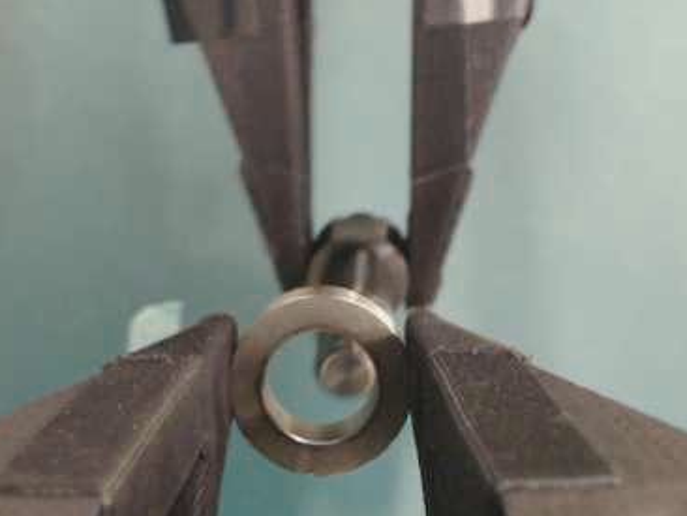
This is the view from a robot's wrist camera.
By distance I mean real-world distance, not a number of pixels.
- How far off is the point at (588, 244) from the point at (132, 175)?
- 12.7 cm
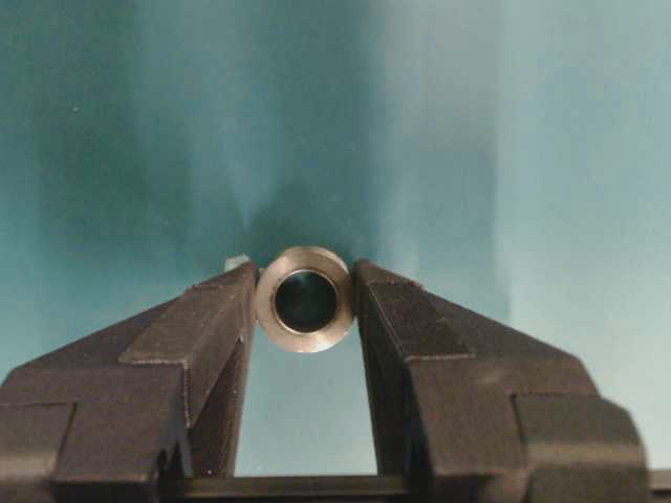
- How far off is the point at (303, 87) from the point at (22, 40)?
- 6.7 cm
